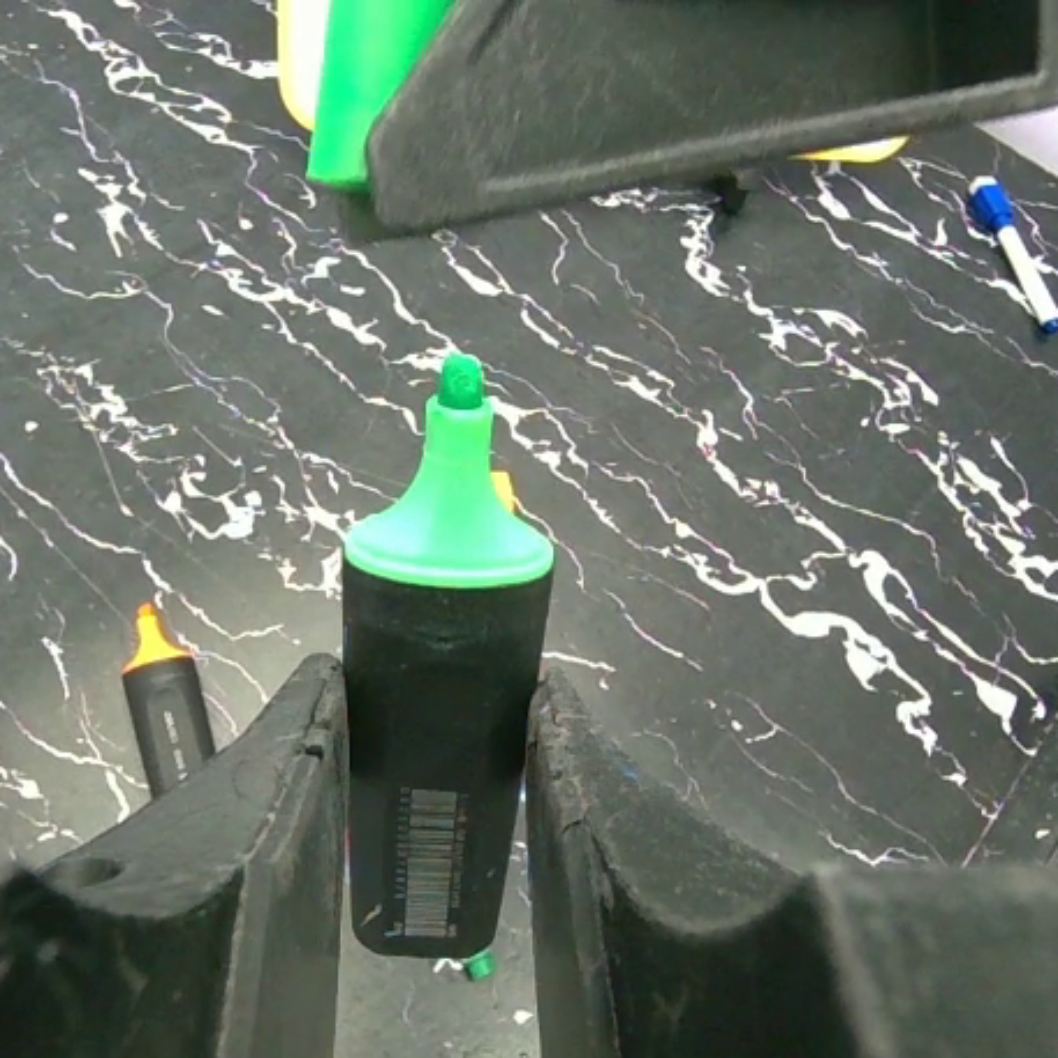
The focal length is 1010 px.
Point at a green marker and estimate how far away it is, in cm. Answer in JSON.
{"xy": [447, 566], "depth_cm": 12.5}
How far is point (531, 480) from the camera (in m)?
0.460
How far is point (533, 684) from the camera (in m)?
0.137
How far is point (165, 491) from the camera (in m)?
0.432
